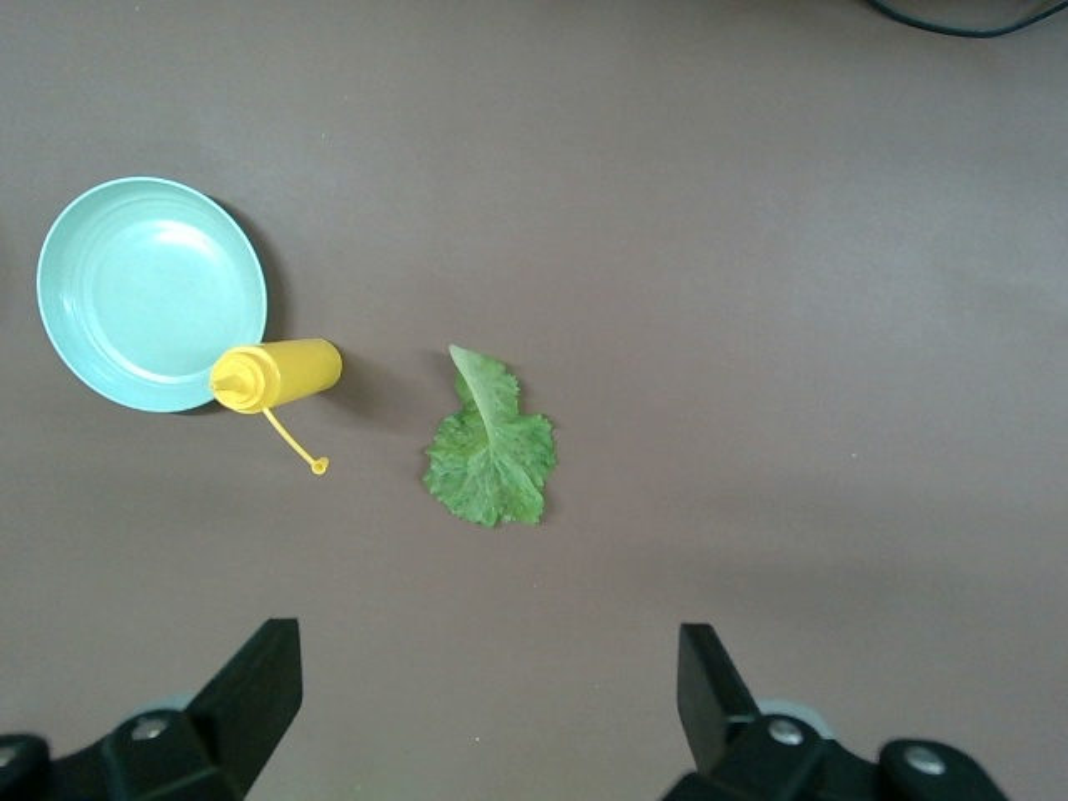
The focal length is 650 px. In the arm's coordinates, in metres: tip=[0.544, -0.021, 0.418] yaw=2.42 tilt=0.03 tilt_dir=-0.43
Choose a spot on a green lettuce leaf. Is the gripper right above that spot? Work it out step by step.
Green lettuce leaf: pixel (491, 454)
Spot straight below the gripper: (535, 411)
Gap right in the picture: about -0.038 m
Gap up in the picture: about -0.035 m
Picture right, in the arm's axes = (cos(yaw), sin(yaw)) = (cos(2.42), sin(2.42)) = (-0.751, 0.661)
Picture up, in the arm's axes = (-sin(yaw), cos(yaw)) = (-0.661, -0.751)
Move = gap right * picture right + gap up * picture up = -0.038 * (-0.751, 0.661) + (-0.035) * (-0.661, -0.751) = (0.052, 0.001) m
New position = tip + move = (0.544, -0.021) + (0.052, 0.001) = (0.596, -0.020) m
Distance to move = sqrt(0.052^2 + 0.001^2) = 0.052 m
Lined up (within 0.02 m)? 0.052 >= 0.02, so no
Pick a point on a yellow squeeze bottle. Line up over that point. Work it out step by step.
Yellow squeeze bottle: pixel (264, 376)
Spot straight below the gripper: (535, 411)
Gap right in the picture: about -0.179 m
Gap up in the picture: about 0.045 m
Picture right, in the arm's axes = (cos(yaw), sin(yaw)) = (cos(2.42), sin(2.42)) = (-0.751, 0.661)
Picture up, in the arm's axes = (-sin(yaw), cos(yaw)) = (-0.661, -0.751)
Move = gap right * picture right + gap up * picture up = -0.179 * (-0.751, 0.661) + 0.045 * (-0.661, -0.751) = (0.105, -0.152) m
New position = tip + move = (0.544, -0.021) + (0.105, -0.152) = (0.649, -0.173) m
Distance to move = sqrt(0.105^2 + (-0.152)^2) = 0.185 m
Lined up before the move (within 0.02 m)? 0.185 >= 0.02, so no
